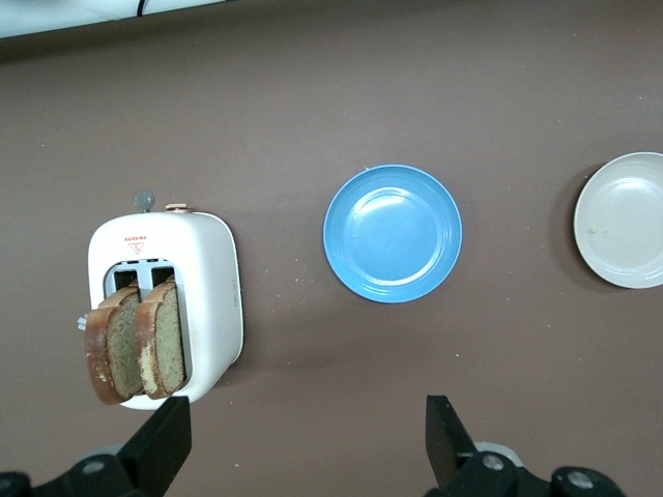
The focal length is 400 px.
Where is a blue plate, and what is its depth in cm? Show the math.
Position in the image: (392, 233)
Endpoints: (323, 234), (462, 234)
Size in pixels = 462 - 323 = 139 px
True size ≈ 19.9 cm
Depth = focal length × true size / size in pixels = 400 × 19.9 / 139 = 57.3 cm
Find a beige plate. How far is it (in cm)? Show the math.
Position in the image: (625, 220)
Endpoints: (617, 157), (617, 286)
Size in pixels = 286 - 157 = 129 px
True size ≈ 18.9 cm
Depth = focal length × true size / size in pixels = 400 × 18.9 / 129 = 58.6 cm
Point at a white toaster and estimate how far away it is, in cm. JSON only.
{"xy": [207, 280], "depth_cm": 45.3}
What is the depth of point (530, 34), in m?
0.581
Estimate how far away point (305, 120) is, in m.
0.585
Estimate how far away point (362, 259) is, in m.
0.592
